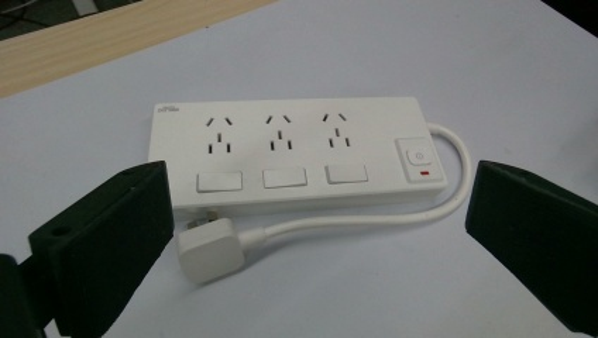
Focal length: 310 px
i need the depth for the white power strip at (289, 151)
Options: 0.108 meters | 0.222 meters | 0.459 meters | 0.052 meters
0.222 meters
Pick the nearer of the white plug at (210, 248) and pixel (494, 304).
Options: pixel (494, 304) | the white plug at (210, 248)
the white plug at (210, 248)
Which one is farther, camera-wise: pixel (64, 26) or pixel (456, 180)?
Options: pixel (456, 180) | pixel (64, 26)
pixel (64, 26)
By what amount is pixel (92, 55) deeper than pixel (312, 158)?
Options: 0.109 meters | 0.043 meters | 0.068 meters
0.068 meters
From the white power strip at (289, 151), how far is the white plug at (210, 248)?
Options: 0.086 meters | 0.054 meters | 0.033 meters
0.086 meters
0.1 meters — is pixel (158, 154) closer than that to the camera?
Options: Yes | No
No
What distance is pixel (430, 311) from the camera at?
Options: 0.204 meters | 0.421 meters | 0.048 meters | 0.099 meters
0.204 meters
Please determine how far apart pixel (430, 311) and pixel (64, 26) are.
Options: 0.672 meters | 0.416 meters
0.416 meters
